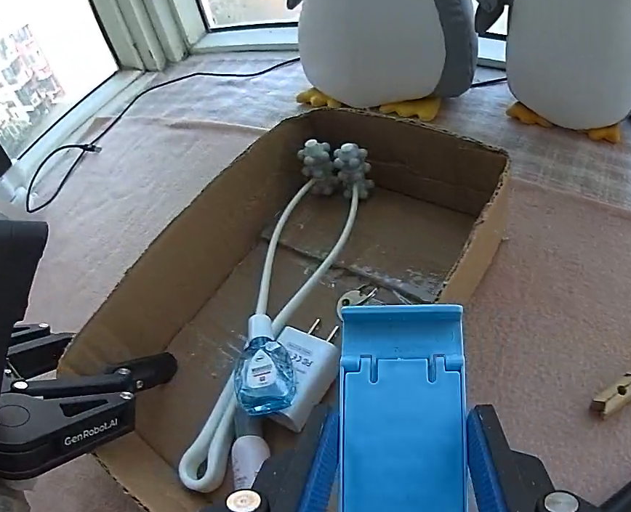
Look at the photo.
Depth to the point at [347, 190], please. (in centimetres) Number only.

31.9

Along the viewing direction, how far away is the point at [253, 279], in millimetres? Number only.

308

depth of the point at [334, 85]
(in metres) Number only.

0.413

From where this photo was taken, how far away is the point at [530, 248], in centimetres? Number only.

26.9

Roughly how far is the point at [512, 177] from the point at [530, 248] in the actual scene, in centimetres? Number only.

6.9

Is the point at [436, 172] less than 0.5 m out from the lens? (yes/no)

yes

